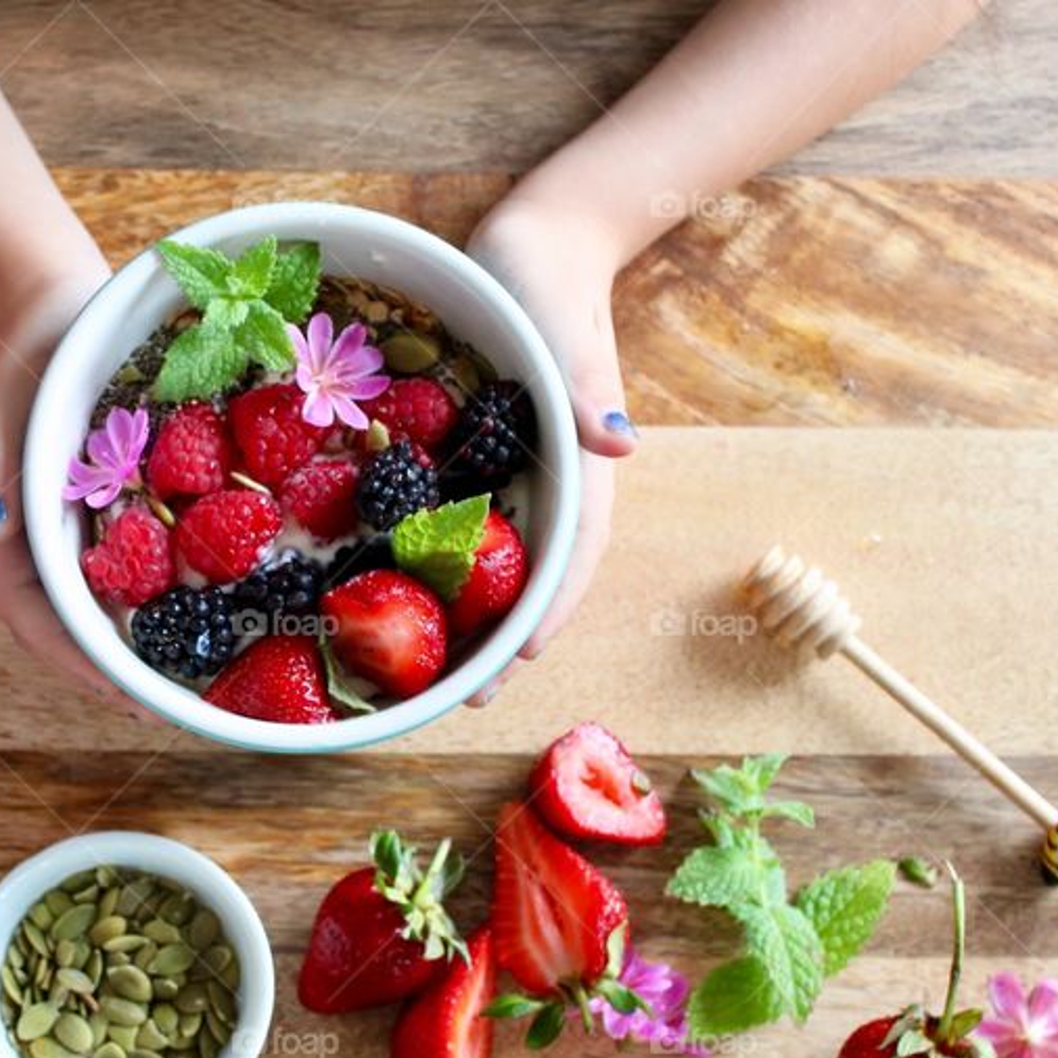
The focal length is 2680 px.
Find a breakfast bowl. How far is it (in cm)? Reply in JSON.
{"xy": [268, 492], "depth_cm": 61.3}
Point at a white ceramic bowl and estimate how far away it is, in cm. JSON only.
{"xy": [352, 258], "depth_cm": 62.5}
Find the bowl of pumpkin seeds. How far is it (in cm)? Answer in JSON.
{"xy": [118, 987], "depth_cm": 66.9}
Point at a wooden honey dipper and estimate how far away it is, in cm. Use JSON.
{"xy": [833, 632], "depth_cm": 67.3}
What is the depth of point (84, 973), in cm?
66.9
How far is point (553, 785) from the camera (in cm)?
67.0
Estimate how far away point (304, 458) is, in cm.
61.4
